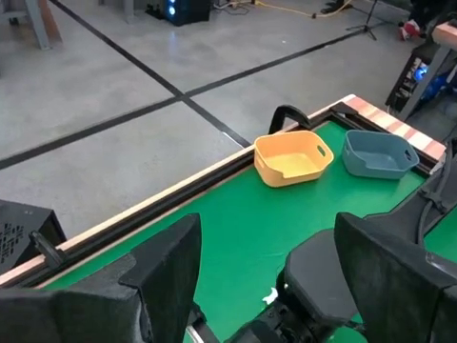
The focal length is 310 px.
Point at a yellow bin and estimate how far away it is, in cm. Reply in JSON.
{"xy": [292, 153], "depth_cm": 70.9}
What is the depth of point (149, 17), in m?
3.595
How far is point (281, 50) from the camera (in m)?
3.459
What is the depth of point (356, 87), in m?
3.097
